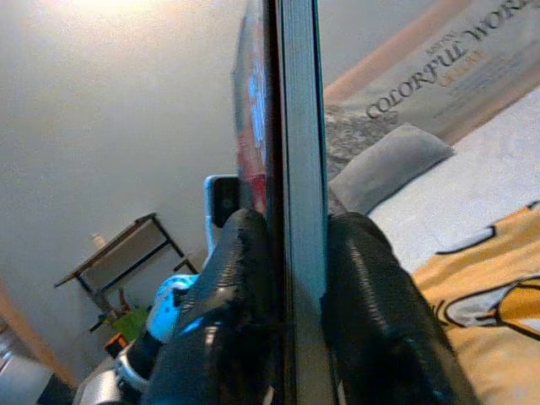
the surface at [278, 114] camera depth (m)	0.087
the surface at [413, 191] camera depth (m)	1.122
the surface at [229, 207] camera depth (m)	0.258
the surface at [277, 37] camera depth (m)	0.091
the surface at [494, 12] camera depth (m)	1.221
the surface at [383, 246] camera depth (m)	0.076
